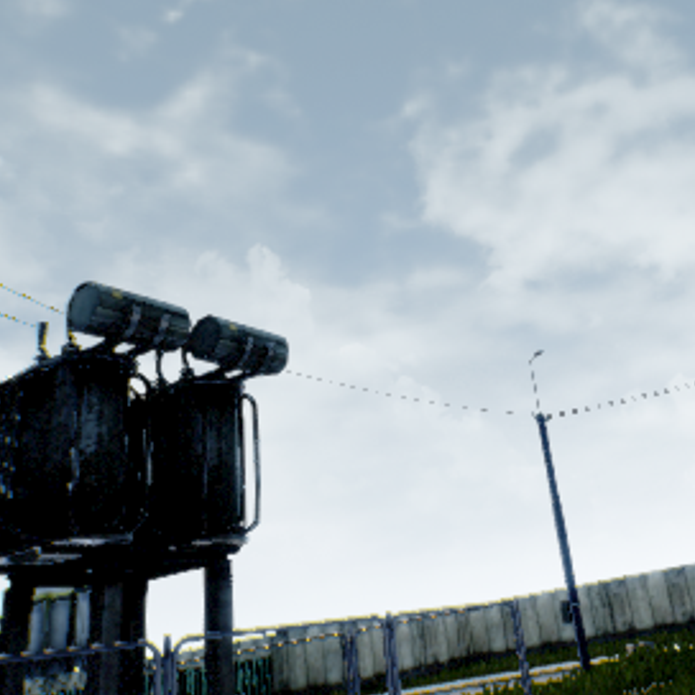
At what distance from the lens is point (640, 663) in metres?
18.2

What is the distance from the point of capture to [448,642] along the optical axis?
5269 cm

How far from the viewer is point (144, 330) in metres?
14.0

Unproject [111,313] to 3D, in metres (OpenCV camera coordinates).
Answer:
(-3.55, -0.64, 13.49)

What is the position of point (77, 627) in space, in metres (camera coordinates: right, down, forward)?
(-19.29, 20.12, 69.11)

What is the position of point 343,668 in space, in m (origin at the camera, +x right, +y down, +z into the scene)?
(0.24, 15.94, 45.16)

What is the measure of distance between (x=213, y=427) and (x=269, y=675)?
118 ft

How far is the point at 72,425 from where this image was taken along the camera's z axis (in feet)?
44.9

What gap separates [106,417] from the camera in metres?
13.9

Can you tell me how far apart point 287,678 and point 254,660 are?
78.4 inches

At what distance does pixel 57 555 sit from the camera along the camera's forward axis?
1421 centimetres

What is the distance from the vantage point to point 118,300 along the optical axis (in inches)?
536

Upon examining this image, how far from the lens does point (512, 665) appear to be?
1575 inches

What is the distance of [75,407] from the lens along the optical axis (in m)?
13.8
